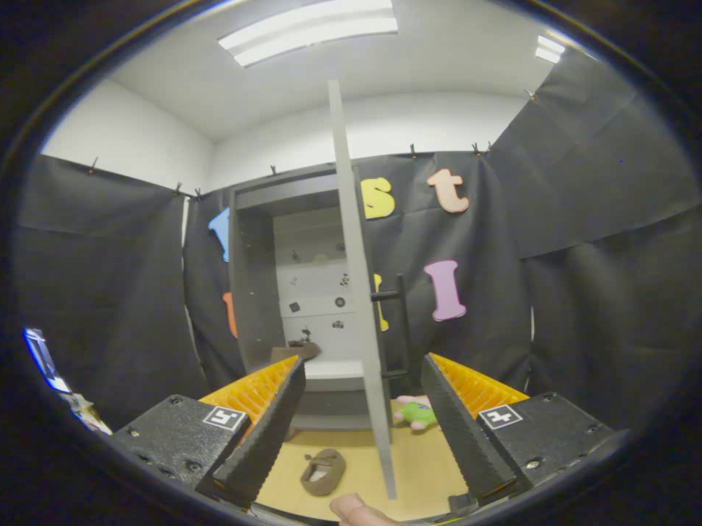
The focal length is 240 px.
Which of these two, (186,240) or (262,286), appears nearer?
(262,286)

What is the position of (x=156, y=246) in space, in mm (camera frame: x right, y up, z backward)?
(-1111, 122, -1023)

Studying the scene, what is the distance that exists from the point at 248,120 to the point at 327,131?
1.019 m

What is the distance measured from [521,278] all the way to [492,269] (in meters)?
0.169

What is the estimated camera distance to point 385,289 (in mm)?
1126

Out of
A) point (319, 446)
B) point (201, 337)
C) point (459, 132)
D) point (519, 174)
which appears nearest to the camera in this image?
point (319, 446)

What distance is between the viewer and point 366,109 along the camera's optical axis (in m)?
1.831

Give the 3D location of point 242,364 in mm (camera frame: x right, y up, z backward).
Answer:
(-554, -580, -1015)

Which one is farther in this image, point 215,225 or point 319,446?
point 215,225

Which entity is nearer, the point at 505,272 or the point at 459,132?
the point at 505,272

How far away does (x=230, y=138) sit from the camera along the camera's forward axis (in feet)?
7.058

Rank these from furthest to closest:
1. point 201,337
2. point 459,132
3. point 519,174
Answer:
1. point 459,132
2. point 201,337
3. point 519,174

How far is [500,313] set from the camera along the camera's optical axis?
0.973 metres

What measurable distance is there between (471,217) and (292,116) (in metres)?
2.158

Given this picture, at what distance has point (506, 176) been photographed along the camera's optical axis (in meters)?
0.991

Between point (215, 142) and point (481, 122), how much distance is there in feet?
9.389

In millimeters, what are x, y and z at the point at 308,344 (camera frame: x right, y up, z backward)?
(-146, -311, -750)

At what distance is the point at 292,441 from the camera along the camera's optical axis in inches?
21.86

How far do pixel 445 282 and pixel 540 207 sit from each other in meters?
0.619

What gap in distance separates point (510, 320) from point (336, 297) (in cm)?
85.7

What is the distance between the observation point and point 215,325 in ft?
3.553

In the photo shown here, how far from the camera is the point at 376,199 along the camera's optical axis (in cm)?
121.8

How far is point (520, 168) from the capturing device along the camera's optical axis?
33.71 inches
